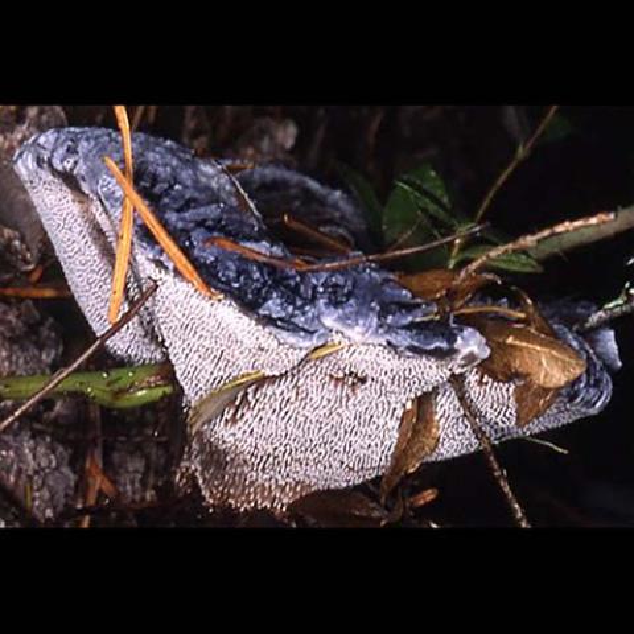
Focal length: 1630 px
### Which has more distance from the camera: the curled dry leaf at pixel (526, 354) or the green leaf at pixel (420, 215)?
the green leaf

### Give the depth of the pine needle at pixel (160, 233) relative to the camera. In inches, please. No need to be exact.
9 in

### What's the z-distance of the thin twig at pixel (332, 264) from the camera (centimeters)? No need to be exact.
22 cm

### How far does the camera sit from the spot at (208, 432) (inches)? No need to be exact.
10 in

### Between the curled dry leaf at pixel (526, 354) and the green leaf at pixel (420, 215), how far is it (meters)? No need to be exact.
0.05 m

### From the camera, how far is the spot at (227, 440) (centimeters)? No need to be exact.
25 cm

